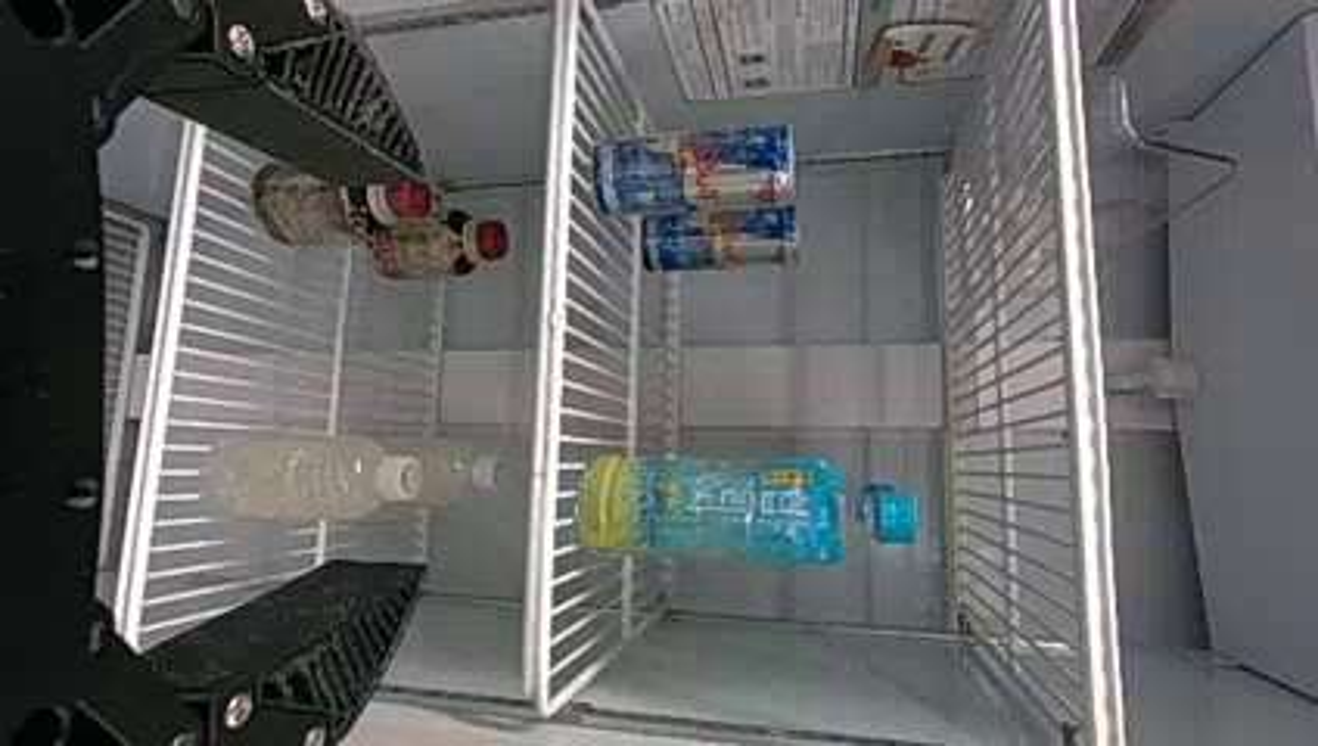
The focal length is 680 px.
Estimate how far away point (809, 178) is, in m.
0.729
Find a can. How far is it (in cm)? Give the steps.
Location: (716, 169)
Endpoints: (594, 177), (793, 164)
Size in the image = √((793 - 594)² + (177 - 164)²) = 199 px
Physical size ≈ 12.9 cm
Depth = focal length × physical size / size in the image = 680 × 12.9 / 199 = 44.1 cm
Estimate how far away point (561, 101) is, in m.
0.412
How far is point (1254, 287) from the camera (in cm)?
50.7
